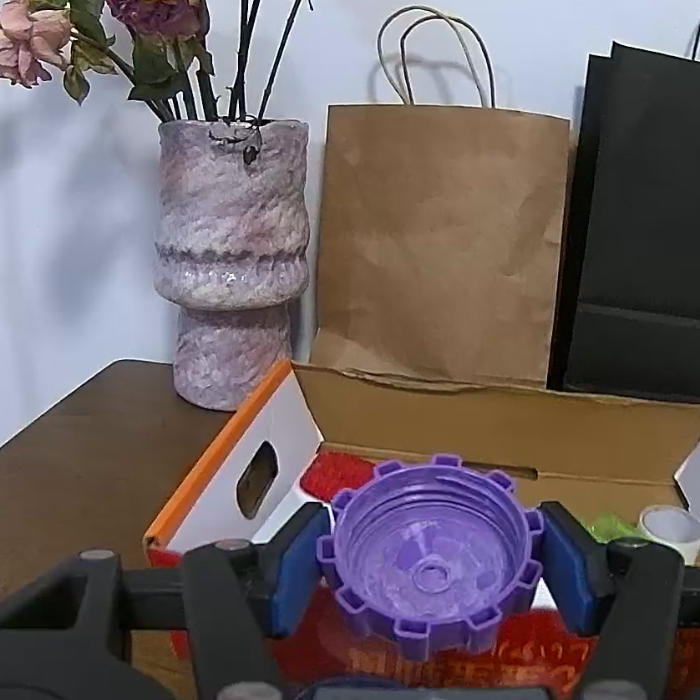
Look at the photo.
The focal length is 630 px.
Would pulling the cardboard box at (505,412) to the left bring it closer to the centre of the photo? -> yes
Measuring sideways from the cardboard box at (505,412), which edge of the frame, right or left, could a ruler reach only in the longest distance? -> left
